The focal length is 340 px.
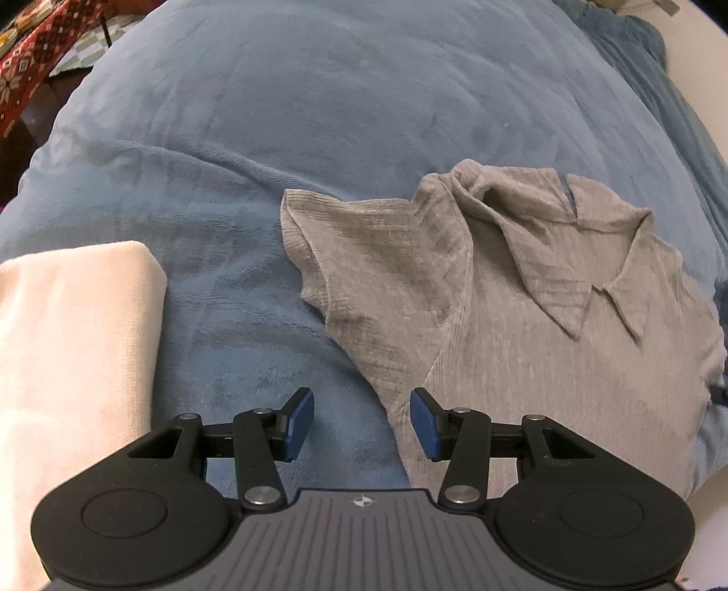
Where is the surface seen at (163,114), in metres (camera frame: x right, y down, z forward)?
(-0.165, -0.164, 0.202)

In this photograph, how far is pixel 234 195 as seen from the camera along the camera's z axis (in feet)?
0.666

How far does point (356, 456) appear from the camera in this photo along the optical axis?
0.171 meters

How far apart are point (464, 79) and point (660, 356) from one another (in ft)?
1.222

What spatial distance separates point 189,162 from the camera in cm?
19.9

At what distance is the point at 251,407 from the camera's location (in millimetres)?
166

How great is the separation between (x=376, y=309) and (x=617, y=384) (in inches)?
9.13

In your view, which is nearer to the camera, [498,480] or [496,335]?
[498,480]

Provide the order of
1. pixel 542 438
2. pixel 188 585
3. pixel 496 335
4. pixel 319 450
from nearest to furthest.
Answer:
pixel 188 585 → pixel 542 438 → pixel 319 450 → pixel 496 335

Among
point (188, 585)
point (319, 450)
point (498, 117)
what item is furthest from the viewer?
point (498, 117)

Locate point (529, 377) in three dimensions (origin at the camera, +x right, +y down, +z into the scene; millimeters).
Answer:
(116, 43, 225)

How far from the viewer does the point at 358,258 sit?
206 millimetres

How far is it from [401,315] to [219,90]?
23.7cm

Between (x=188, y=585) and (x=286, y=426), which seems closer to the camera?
(x=188, y=585)

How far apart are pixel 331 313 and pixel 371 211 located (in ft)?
0.241

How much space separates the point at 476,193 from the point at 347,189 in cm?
10.0

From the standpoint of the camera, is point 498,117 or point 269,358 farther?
point 498,117

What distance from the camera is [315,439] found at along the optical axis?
167 mm

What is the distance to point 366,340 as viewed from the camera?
185 mm

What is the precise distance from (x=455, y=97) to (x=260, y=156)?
0.707ft

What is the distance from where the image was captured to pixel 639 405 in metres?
0.242

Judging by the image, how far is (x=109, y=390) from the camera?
121 millimetres

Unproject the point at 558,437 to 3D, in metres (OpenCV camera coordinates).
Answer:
(0.055, 0.035, 0.084)
